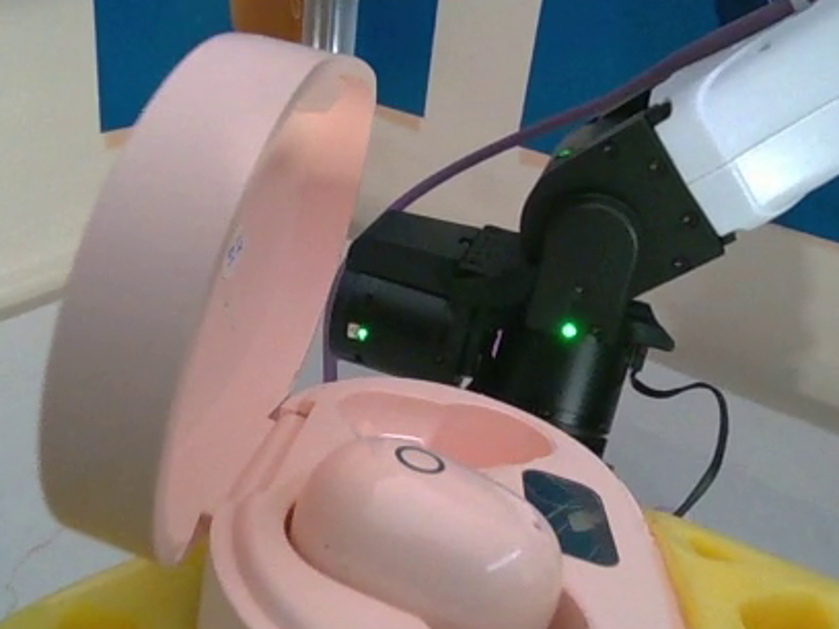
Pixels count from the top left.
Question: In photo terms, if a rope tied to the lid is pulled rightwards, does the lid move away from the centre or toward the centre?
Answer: toward the centre

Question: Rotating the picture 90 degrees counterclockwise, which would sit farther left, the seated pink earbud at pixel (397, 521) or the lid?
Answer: the lid

